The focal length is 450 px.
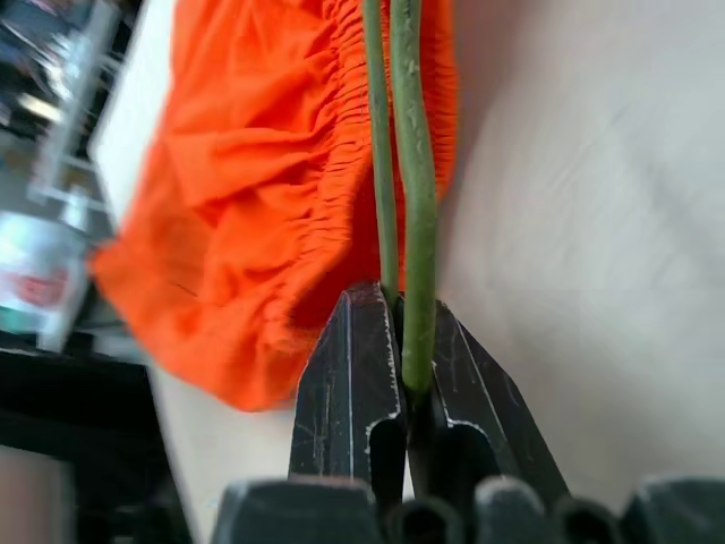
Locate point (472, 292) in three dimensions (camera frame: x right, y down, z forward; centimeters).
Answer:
(3.1, 0.6, 11.8)

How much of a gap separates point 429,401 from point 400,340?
0.044 feet

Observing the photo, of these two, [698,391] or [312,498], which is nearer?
[312,498]

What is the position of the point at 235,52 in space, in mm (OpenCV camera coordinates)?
(-50, -90, 184)

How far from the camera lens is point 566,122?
0.11 meters

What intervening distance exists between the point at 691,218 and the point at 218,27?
238 millimetres

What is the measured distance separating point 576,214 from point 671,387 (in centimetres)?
4.1

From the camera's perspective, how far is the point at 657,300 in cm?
8.8

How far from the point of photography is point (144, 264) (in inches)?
10.55

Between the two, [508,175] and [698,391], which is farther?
[508,175]

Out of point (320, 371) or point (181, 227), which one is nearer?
point (320, 371)

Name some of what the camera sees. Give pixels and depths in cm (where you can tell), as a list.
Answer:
- wire hanger [414,170]
- table [590,228]: 10.0 cm
- shorts [261,215]

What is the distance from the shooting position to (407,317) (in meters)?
0.06

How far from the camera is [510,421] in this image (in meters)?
0.06

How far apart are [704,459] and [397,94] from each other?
0.08 meters

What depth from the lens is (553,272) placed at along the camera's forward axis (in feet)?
0.34

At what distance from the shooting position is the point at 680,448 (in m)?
0.08

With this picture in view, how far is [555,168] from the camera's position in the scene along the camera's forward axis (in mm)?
109
